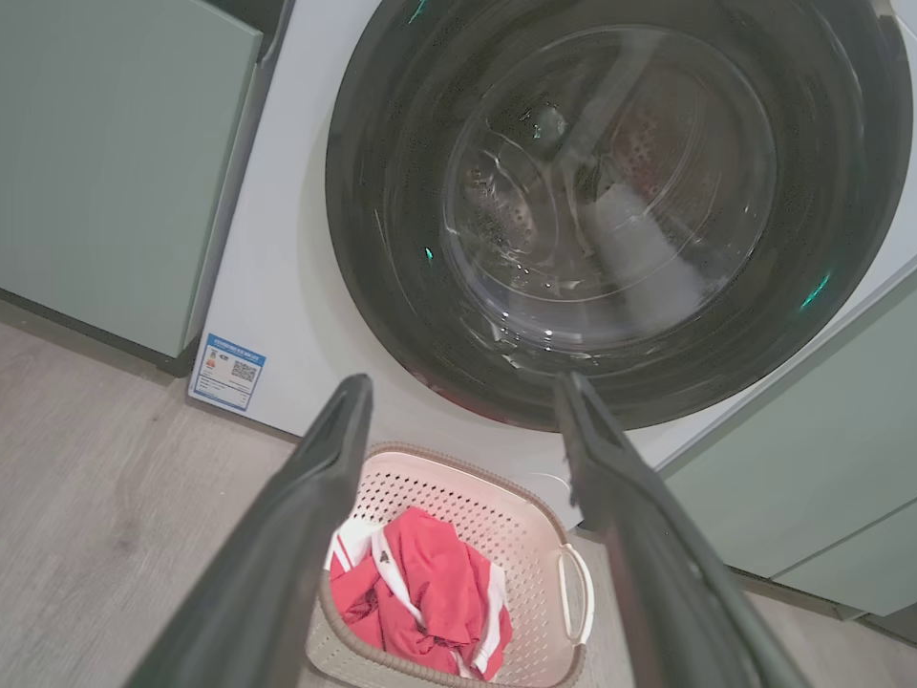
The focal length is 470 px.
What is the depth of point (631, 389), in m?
0.531
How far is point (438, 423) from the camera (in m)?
0.625
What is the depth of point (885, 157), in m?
0.370
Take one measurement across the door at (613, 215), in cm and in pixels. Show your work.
Real size ≈ 49.2 cm
Edge pixels: (328, 215), (892, 215)
Size in the image = 892 − 328 = 564 px
